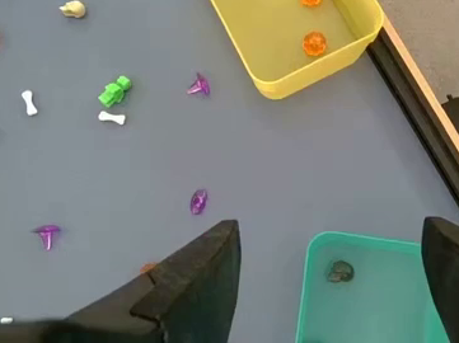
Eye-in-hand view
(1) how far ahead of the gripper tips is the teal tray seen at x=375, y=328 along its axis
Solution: About 0.205 m.
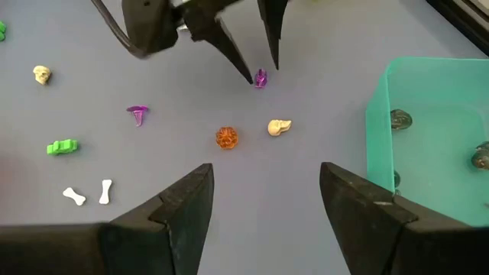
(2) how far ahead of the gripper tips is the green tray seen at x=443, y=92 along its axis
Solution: About 0.139 m.
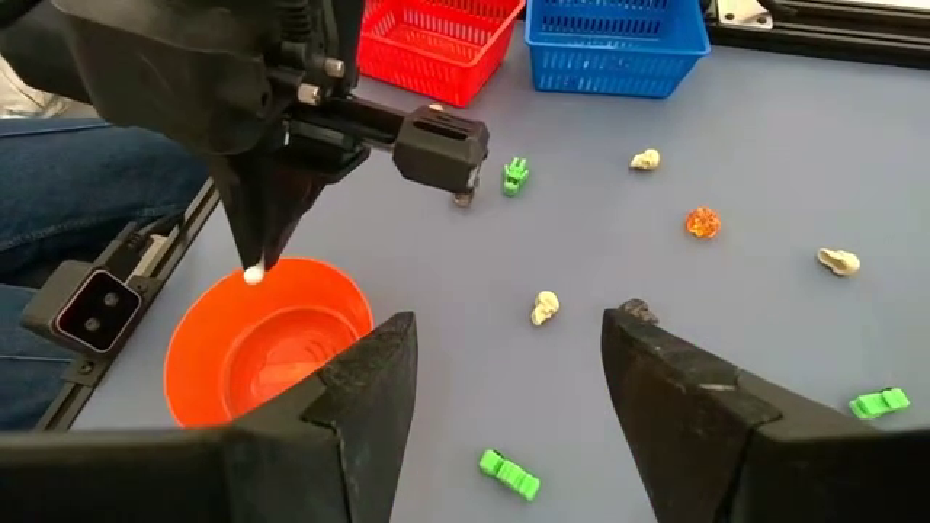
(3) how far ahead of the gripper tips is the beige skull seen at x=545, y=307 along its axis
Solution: About 0.189 m.
